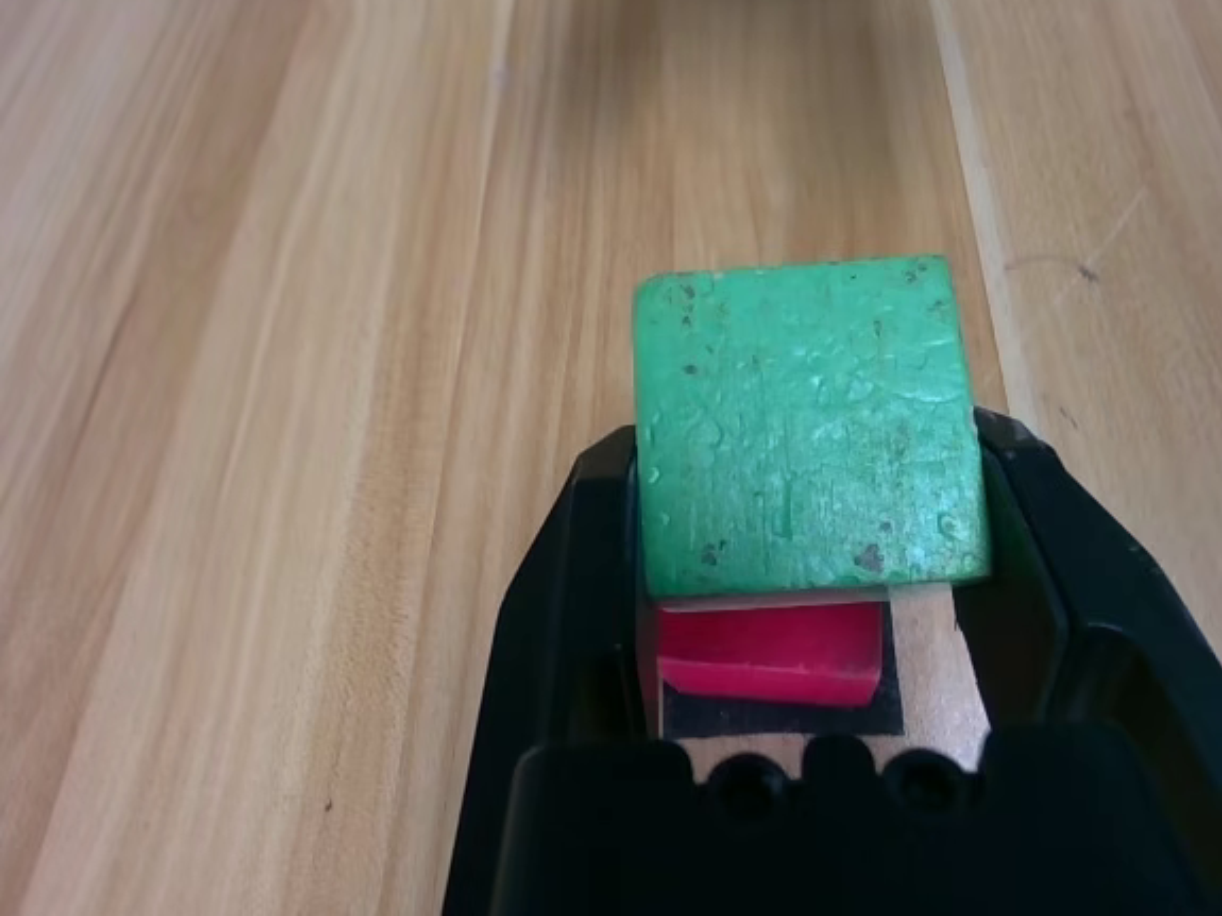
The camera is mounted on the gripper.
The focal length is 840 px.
(1) For a two-finger grasp, how wide is the green block located at (810, 460)? I need it in centimeters. Roughly is fine.
Solution: ~4 centimeters.
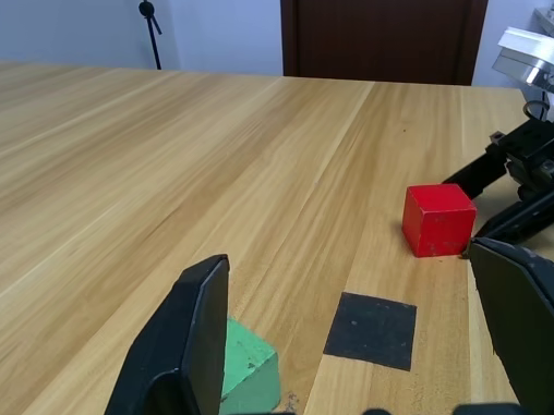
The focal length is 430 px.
(2) For a two-finger grasp, how wide is the small matte red cube located at (438, 211)? I need it in centimeters. Roughly is fine.
Solution: ~5 centimeters.
